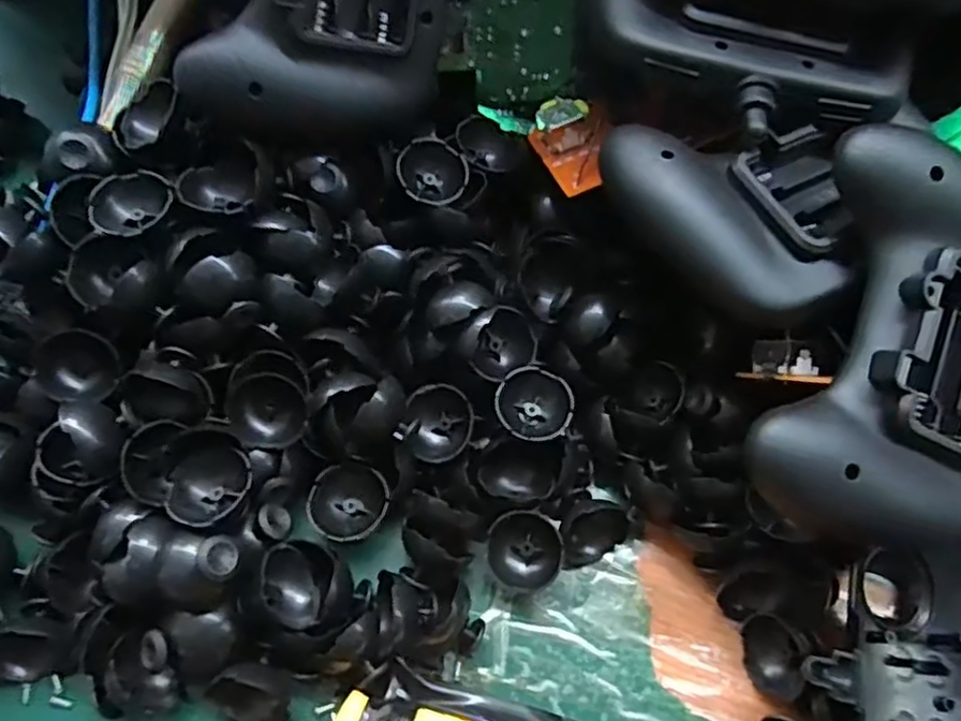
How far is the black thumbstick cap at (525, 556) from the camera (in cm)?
25.4
